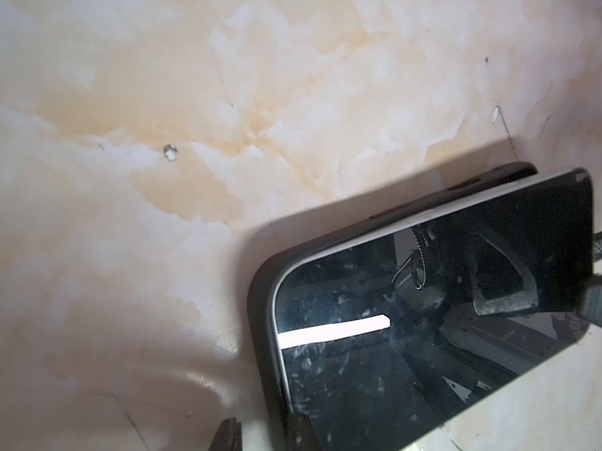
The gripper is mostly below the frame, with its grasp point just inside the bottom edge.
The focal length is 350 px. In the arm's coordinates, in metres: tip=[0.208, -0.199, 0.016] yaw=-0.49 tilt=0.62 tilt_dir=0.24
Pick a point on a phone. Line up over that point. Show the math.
Phone: pixel (405, 313)
Spot straight below the gripper: (243, 424)
Gap right in the picture ≈ 0.051 m
Gap up in the picture ≈ 0.028 m
Picture right, in the arm's axes = (cos(yaw), sin(yaw)) = (cos(-0.49), sin(-0.49)) = (0.882, -0.471)
Picture up, in the arm's axes = (-sin(yaw), cos(yaw)) = (0.471, 0.882)
Move = gap right × picture right + gap up × picture up = 0.051 × (0.882, -0.471) + 0.028 × (0.471, 0.882) = (0.058, 0.001) m
Target = tip + move = (0.208, -0.199) + (0.058, 0.001) = (0.266, -0.198) m
Distance to move = √(0.058² + 0.001²) = 0.058 m
Already lined up (within 0.02 m)? 0.058 ≥ 0.02, so no
